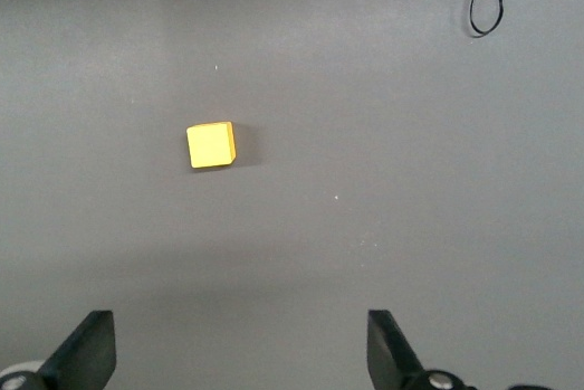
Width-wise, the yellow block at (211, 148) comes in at 5.5 cm.
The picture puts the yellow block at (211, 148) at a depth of 53.5 cm.
